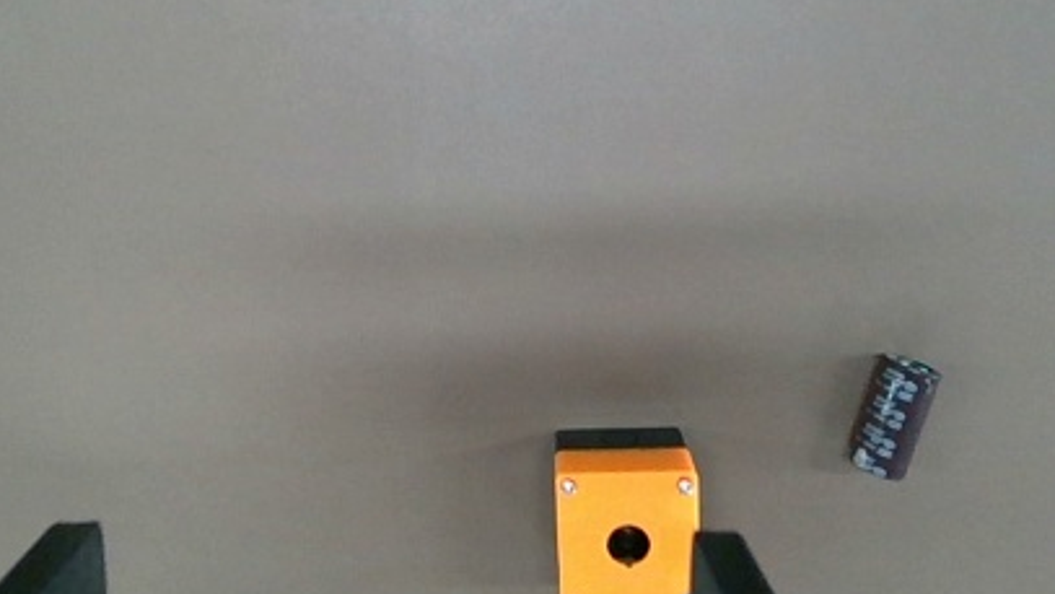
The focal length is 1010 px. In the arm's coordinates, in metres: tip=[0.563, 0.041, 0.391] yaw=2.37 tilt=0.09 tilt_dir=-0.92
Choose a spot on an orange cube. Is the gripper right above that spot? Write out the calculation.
Orange cube: pixel (626, 527)
Spot straight below the gripper: (509, 224)
Gap right in the image ≈ 0.061 m
Gap up in the image ≈ -0.156 m
Image right, in the arm's axes = (cos(yaw), sin(yaw)) = (cos(2.37), sin(2.37)) = (-0.717, 0.697)
Image up, in the arm's axes = (-sin(yaw), cos(yaw)) = (-0.697, -0.717)
Move = gap right × image right + gap up × image up = 0.061 × (-0.717, 0.697) + (-0.156) × (-0.697, -0.717) = (0.065, 0.154) m
Target = tip + move = (0.563, 0.041) + (0.065, 0.154) = (0.628, 0.195) m
Length of the move = √(0.065² + 0.154²) = 0.167 m
Lined up (within 0.02 m)? 0.167 ≥ 0.02, so no
